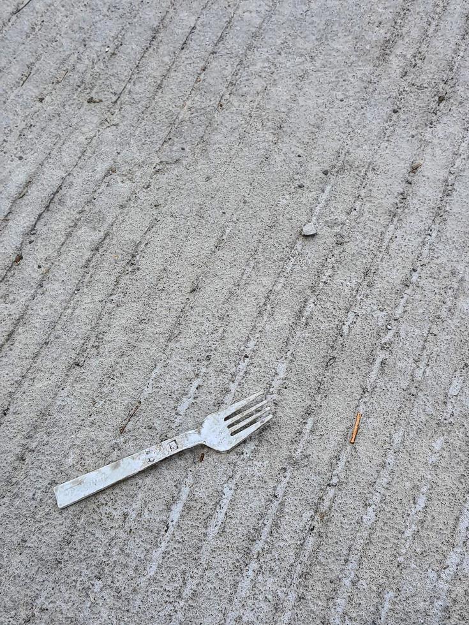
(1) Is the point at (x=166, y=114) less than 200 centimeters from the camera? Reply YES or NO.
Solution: YES.
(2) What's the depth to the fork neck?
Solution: Around 57.0 centimeters.
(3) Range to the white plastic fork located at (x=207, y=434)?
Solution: Around 57.3 centimeters.
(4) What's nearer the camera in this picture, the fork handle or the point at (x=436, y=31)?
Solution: The fork handle.
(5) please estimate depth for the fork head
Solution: Around 58.3 centimeters.
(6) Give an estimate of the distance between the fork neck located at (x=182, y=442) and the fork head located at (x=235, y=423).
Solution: Around 4.0 centimeters.
